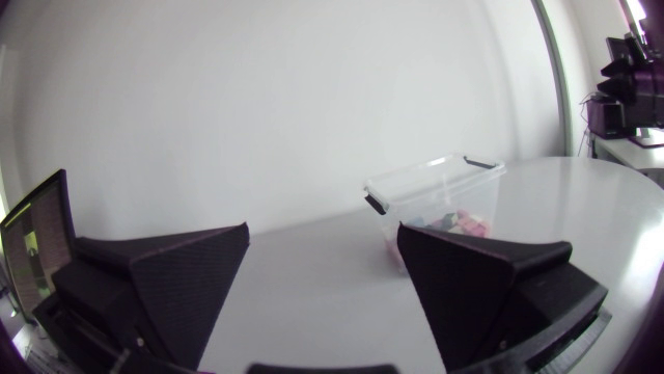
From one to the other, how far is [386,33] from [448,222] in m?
0.664

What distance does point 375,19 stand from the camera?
699 millimetres

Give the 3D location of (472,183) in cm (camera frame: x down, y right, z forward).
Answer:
(2.5, 26.9, 36.0)

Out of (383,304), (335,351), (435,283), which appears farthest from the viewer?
(383,304)

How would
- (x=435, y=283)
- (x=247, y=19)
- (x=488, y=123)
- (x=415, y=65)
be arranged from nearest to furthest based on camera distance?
(x=435, y=283)
(x=247, y=19)
(x=415, y=65)
(x=488, y=123)

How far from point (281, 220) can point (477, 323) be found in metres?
0.804

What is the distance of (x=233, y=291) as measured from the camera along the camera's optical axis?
19.55 inches

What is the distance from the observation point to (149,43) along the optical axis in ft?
2.108

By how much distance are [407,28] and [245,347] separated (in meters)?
1.027

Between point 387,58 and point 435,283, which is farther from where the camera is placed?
point 387,58

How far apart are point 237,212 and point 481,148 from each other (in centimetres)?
100.8

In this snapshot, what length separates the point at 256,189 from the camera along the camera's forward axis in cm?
78.6

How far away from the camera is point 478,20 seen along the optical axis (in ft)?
2.341

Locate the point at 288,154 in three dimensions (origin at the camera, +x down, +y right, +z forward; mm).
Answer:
(-50, -110, 771)

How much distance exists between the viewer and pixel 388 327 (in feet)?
1.011

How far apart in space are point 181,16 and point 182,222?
80.8cm

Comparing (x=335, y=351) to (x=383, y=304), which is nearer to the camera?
(x=335, y=351)

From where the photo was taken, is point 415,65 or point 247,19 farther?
point 415,65

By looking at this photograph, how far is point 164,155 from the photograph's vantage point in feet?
2.407

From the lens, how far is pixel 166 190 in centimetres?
75.9

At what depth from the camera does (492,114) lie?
0.801 meters

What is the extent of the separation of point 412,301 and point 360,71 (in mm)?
684

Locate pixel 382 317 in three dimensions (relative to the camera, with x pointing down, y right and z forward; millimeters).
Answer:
(252, 102, 335)
